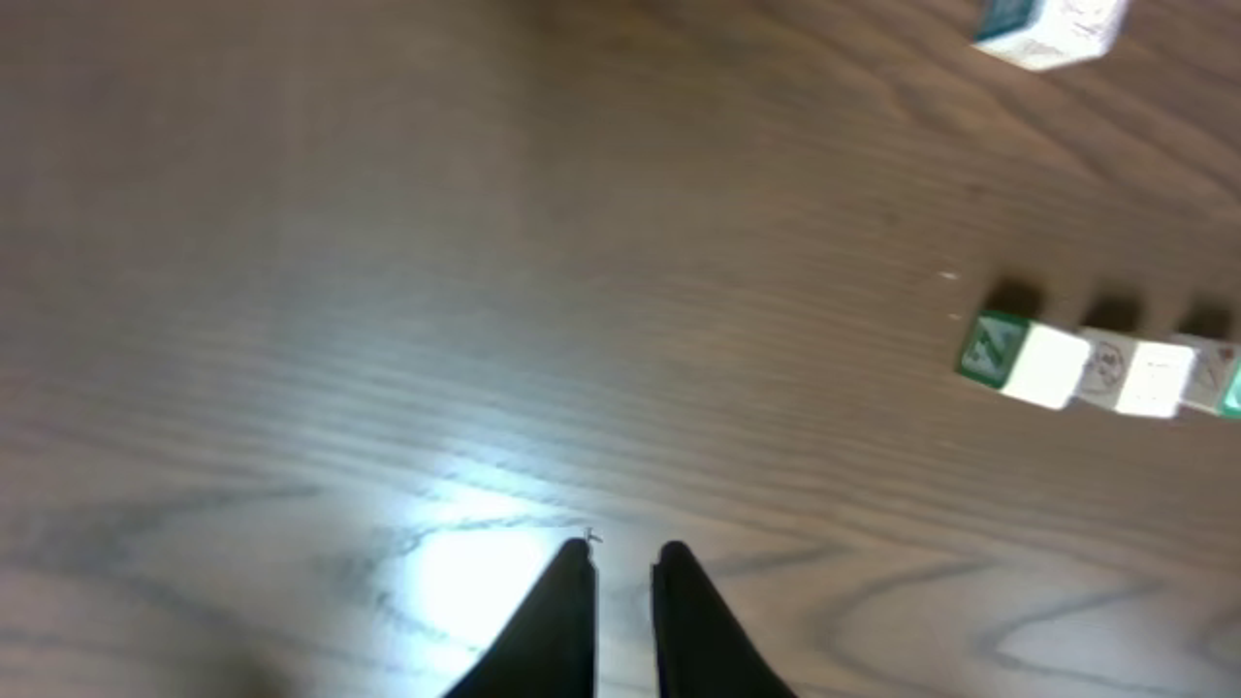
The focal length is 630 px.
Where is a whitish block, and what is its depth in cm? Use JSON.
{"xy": [1135, 379], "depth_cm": 25.3}
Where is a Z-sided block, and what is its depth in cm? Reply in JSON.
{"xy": [1022, 357], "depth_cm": 24.1}
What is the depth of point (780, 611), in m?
0.286
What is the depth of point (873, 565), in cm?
28.9
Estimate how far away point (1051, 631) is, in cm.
32.3
